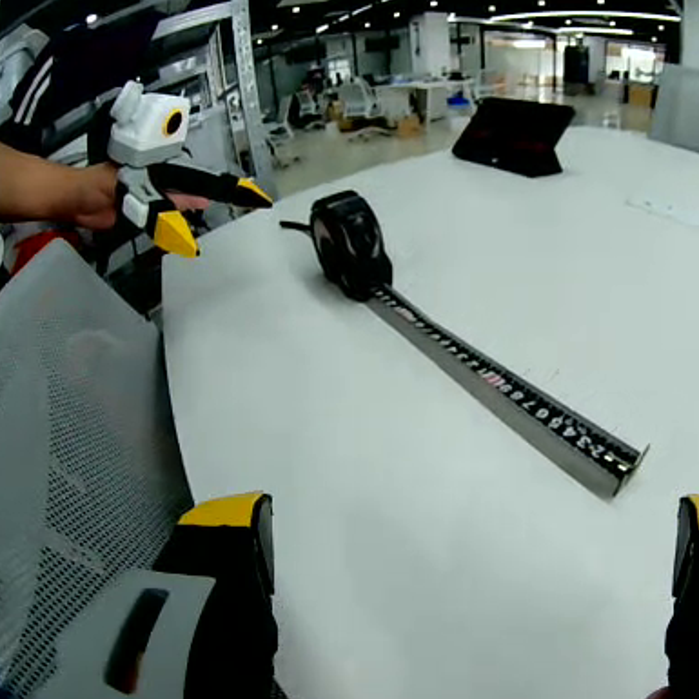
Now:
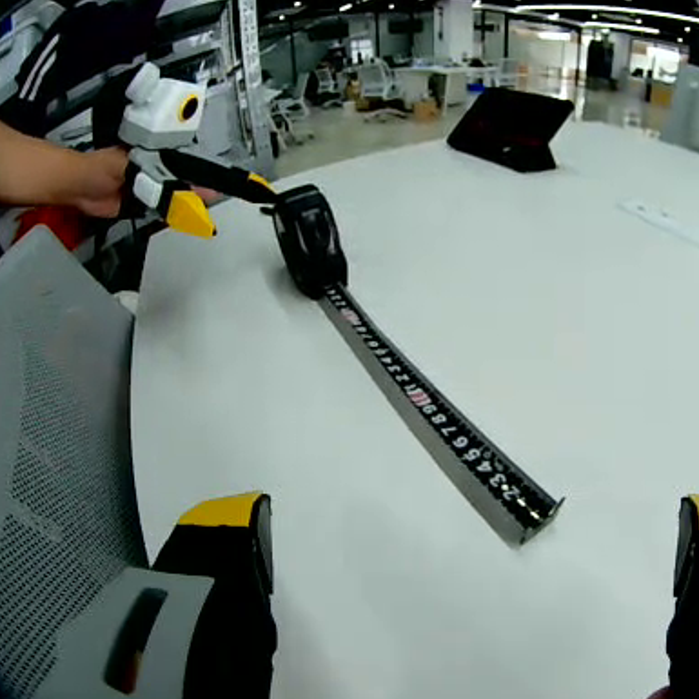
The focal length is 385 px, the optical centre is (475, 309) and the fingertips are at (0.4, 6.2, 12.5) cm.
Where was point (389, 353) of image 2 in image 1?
[453, 343]
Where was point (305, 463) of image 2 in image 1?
[364, 459]
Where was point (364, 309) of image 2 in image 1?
[416, 306]
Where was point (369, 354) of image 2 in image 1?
[434, 347]
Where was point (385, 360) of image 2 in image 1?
[452, 350]
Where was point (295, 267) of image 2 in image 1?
[336, 272]
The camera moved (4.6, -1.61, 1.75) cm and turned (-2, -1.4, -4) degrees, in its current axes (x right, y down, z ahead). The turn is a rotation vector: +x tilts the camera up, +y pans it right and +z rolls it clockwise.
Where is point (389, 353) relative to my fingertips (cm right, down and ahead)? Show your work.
Match in image 1: (453, 343)
Lens distortion: small
Without the rotation = (453, 343) rotated by (2, 1.4, 4) degrees = (461, 328)
Parallax in x = 461 - 389 = 72 px
Pixels from centre = 461 - 475 = -14 px
Depth = (focal length * move right - pixels from centre * move ahead) / parallax = (385 * 4.6 - (-14) * 1.75) / 72 = (1771 - (-24.5)) / 72 = 1795.5 / 72 = 24.9 cm
Right of the camera = (x - centre x) * depth / focal length = (389 - 475) * 24.9 / 385 = -5.6 cm
Down from the camera = (y - centre y) * depth / focal length = (353 - 309) * 24.9 / 385 = 2.8 cm
From the fingertips = (right, down, depth) - fingertips = (-5.6, 2.8, 24.9) - (0.4, 6.2, 12.5) = (-6.0, -3.4, 12.4) cm
Between the fingers? no
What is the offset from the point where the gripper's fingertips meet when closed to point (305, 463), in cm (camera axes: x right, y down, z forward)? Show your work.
Match in image 1: (364, 459)
Lens distortion: too large to triangulate
Estimated depth: about 18.8 cm
Right of the camera: about -9.5 cm
Down from the camera: about 8.6 cm
From the fingertips = (right, down, depth) - fingertips = (-9.5, 8.6, 18.8) - (0.4, 6.2, 12.5) = (-9.9, 2.4, 6.3) cm
Between the fingers? no
